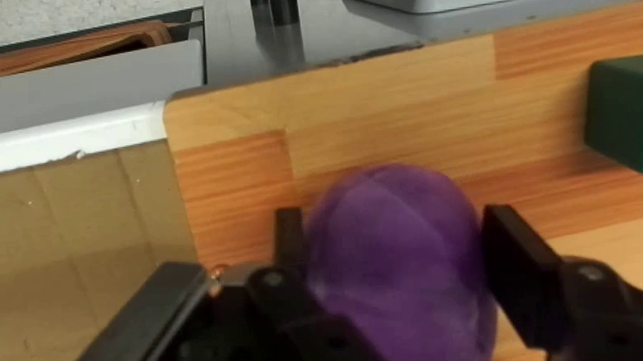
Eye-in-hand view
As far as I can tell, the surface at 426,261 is 16.0 cm from the camera.
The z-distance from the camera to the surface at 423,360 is 15.6 cm.
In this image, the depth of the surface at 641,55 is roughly 20.2 cm.
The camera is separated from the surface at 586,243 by 22.2 cm.
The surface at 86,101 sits 23.4 cm from the camera.
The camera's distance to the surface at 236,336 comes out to 11.5 cm.
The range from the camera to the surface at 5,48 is 72.1 cm.
